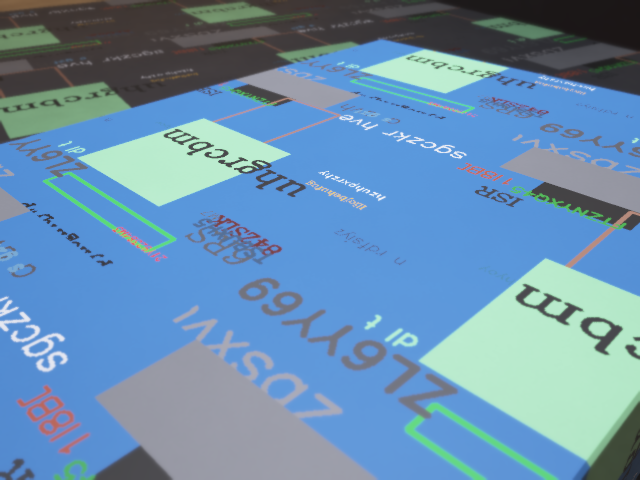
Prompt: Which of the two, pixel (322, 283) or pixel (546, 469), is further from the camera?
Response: pixel (322, 283)

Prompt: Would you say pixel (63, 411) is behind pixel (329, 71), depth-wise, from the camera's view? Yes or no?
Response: No

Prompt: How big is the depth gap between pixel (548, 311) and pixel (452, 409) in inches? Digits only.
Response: 0.9

